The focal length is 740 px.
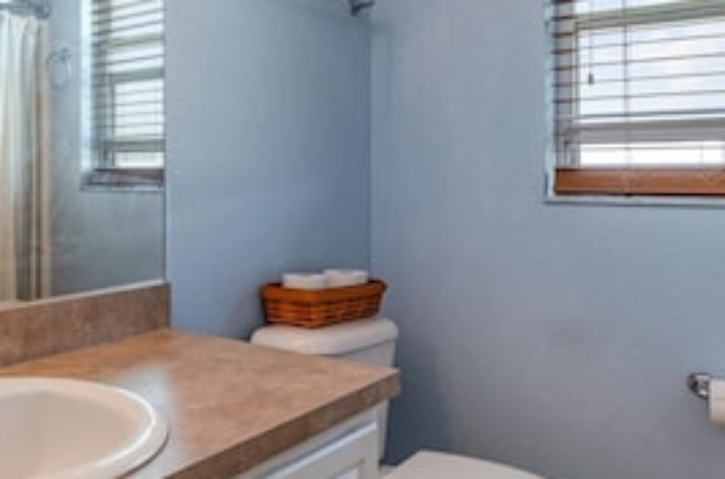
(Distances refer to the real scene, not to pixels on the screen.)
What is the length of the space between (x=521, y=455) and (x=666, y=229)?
0.71m

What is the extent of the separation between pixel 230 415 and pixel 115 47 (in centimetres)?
84

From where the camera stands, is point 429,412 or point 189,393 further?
point 429,412

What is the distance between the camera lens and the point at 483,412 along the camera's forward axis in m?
2.20

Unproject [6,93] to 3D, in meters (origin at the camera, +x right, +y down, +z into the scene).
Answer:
(-0.66, -0.27, 1.25)

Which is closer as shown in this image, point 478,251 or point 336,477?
point 336,477

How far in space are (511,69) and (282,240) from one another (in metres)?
0.78

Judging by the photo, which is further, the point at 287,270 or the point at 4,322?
the point at 287,270

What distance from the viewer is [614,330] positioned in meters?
2.04

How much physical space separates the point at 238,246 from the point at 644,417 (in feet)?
3.55

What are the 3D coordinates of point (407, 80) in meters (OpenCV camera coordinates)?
(0.12, -0.48, 2.23)

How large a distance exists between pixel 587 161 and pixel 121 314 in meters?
1.27

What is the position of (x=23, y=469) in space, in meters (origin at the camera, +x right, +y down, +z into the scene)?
(-0.50, 0.34, 1.04)

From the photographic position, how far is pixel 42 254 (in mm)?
1316

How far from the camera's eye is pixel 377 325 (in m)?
1.97

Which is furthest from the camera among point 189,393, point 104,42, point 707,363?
point 707,363

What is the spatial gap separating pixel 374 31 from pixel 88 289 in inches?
50.3

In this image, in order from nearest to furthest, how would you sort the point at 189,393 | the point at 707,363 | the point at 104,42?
the point at 189,393
the point at 104,42
the point at 707,363

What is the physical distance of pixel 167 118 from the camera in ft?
5.08

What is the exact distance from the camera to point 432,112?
220 cm

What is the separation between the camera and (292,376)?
125 centimetres

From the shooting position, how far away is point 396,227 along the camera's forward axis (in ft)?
7.51

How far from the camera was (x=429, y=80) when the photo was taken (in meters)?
2.20
